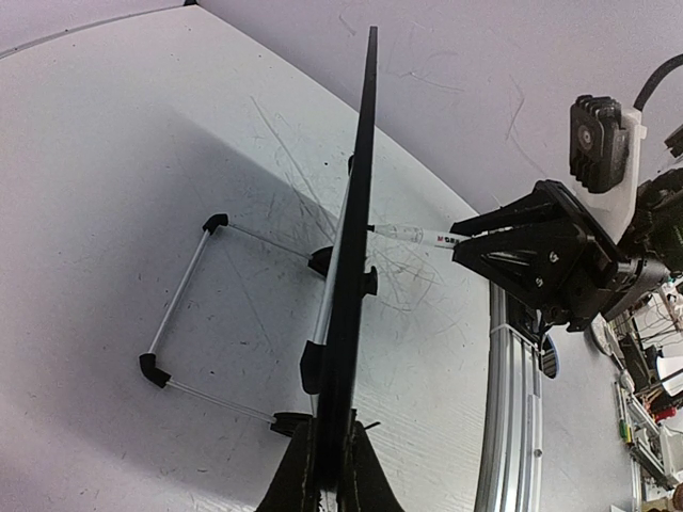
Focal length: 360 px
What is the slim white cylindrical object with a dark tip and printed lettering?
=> A marker pen
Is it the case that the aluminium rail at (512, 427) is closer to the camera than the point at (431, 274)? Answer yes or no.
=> Yes.
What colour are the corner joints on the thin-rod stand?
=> Black
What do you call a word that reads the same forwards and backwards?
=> A palindrome
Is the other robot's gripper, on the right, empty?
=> No
